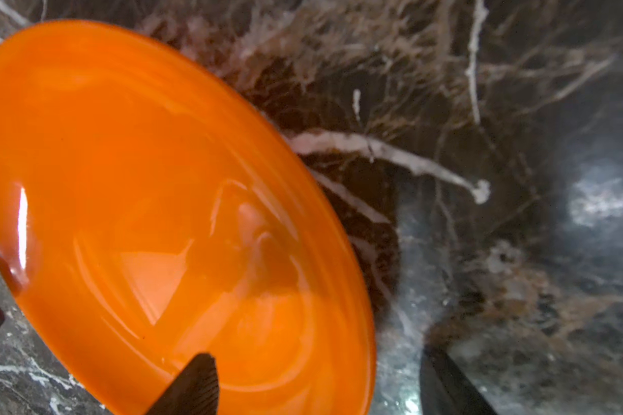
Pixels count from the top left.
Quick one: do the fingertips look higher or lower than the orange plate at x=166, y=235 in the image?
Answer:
lower
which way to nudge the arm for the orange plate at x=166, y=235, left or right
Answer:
left
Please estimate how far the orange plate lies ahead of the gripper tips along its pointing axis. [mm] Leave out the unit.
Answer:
32
